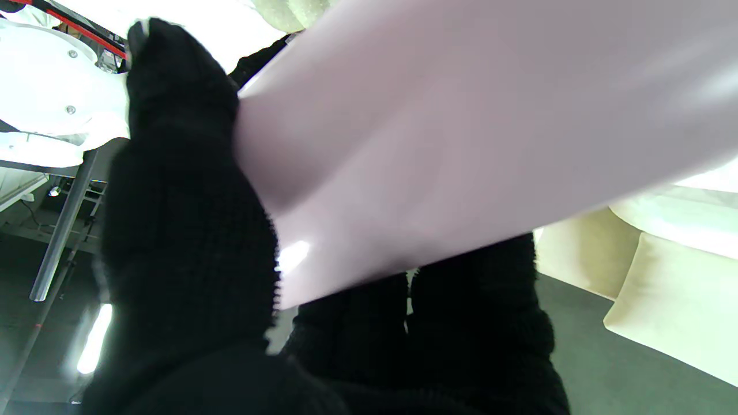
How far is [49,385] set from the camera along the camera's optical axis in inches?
104.25

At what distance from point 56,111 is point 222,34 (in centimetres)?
26.3

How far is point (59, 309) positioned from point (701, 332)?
4.075 meters

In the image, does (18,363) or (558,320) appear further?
(18,363)

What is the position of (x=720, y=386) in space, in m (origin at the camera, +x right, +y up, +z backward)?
(0.425, -0.196, -0.360)

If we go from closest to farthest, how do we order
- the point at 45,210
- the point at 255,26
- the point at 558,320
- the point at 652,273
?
the point at 255,26
the point at 652,273
the point at 558,320
the point at 45,210

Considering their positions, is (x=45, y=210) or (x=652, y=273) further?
(x=45, y=210)

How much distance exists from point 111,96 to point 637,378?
674 millimetres

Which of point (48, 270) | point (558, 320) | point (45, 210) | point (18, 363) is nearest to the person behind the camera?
point (558, 320)

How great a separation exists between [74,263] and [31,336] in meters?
0.690

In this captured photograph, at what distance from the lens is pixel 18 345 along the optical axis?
252.3 centimetres

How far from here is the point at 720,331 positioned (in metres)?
0.368

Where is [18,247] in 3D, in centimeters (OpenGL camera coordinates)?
(-311.1, -24.5, -279.4)

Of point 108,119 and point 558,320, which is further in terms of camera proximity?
point 558,320

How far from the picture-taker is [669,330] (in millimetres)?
400

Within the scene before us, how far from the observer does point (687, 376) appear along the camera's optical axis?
15.02 inches

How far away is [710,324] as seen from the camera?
37.6 cm

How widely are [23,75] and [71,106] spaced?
0.110 feet

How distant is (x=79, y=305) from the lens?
9.747 ft

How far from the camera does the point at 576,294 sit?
481mm

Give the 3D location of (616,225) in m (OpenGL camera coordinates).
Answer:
(0.385, -0.007, -0.472)

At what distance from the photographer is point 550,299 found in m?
0.499

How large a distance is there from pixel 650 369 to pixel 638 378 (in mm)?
20
